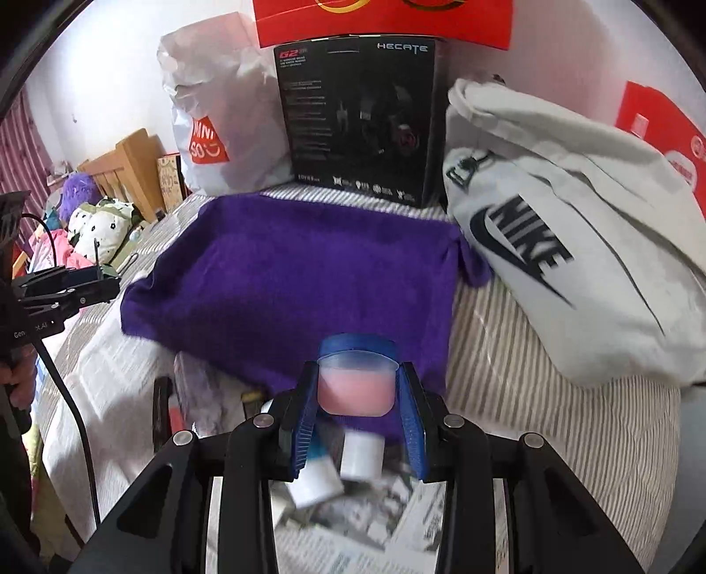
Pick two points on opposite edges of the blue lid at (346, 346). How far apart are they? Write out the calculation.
Real span ≈ 3.3 cm
Endpoints: (320, 345), (396, 349)
Apparent span = √((396 − 320)² + (349 − 345)²) = 76 px
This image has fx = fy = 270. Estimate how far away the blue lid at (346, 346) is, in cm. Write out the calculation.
Depth = focal length × real span ÷ apparent span = 270 × 3.3 ÷ 76 = 11.7 cm
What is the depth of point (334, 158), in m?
0.344
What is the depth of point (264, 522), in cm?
4.2
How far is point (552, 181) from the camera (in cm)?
17.9
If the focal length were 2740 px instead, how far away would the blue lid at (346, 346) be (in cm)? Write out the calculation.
Depth = focal length × real span ÷ apparent span = 2740 × 3.3 ÷ 76 = 119.0 cm
